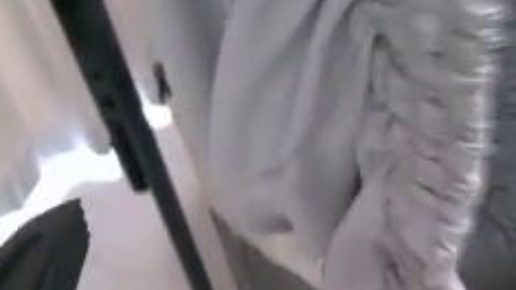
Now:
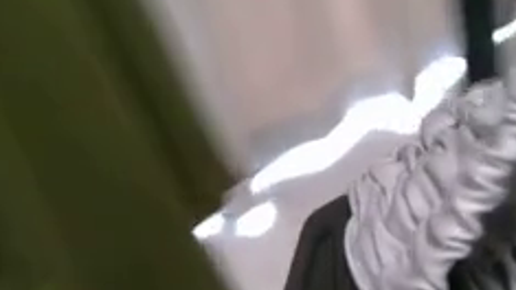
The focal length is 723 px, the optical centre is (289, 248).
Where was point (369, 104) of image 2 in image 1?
[61, 160]
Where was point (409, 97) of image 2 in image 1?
[96, 150]
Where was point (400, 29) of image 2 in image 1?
[69, 82]
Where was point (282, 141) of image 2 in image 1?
out of view
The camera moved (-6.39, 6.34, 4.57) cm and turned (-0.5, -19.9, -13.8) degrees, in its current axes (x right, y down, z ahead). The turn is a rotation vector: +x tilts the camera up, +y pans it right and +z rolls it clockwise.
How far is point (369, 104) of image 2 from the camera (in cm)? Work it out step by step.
In image 1: (61, 160)
Lens distortion: small
Without the rotation = (61, 160) rotated by (0.5, 19.9, 13.8) degrees = (344, 137)
Parallax in y = 137 − 104 = 33 px
Pixels from centre = 137 − 248 = -111 px
Depth = (focal length × move down − pixels from centre × move ahead) / parallax = (723 × 6.34 − (-111) × 4.57) / 33 = (4583.82 − (-507.27)) / 33 = 5091.09 / 33 = 154.3 cm
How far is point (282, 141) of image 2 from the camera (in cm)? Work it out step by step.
In image 1: out of view, so can't triangulate
Depth by eye ≈ 145.9 cm
